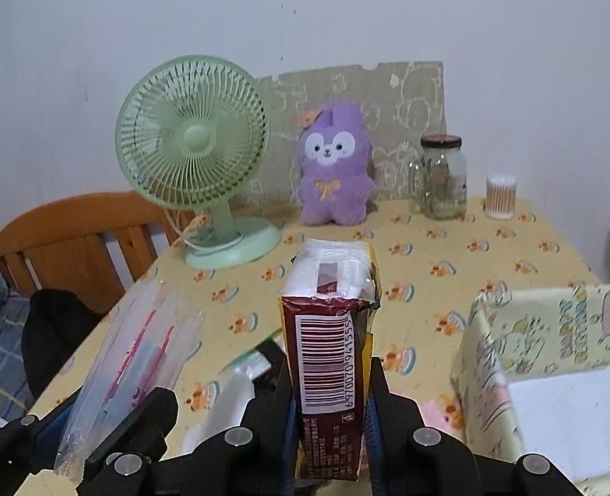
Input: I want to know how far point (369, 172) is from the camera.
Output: Approximately 71.5cm.
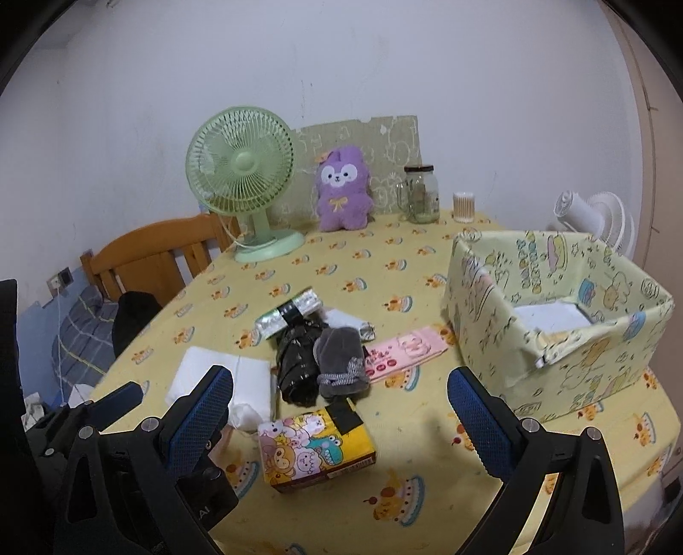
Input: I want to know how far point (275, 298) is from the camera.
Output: Approximately 39.5cm.
